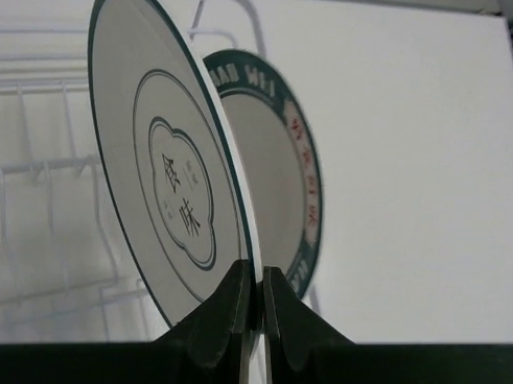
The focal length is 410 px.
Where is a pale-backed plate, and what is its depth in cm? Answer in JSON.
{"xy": [266, 119], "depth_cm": 22.0}
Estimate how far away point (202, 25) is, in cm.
38.2
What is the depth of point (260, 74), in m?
0.216
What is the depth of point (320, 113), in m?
0.416
